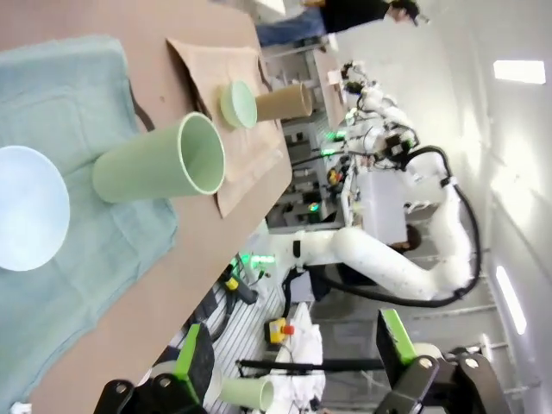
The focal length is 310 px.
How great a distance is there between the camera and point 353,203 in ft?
8.808

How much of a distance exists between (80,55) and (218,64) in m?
0.388

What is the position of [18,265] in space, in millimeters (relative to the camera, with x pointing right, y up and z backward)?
(-227, -47, -207)

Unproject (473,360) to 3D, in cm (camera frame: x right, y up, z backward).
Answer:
(6.5, -4.9, -8.1)

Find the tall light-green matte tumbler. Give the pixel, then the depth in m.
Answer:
[159,161], 0.290 m

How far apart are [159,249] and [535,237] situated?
10.872ft

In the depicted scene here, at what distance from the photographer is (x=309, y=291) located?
97.24 inches

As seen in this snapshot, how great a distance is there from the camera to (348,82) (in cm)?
255.8

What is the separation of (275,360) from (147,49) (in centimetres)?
105.5

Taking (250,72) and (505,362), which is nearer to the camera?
(250,72)

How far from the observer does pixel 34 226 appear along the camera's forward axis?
235 mm

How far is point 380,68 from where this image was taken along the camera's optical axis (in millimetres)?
4598

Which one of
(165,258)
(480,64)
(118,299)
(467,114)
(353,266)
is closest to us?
(118,299)

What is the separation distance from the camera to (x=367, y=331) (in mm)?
3263

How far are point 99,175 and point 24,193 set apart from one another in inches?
4.47

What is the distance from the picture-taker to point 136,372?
1.243 feet

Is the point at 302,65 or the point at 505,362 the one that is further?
the point at 302,65

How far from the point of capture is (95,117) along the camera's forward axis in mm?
355
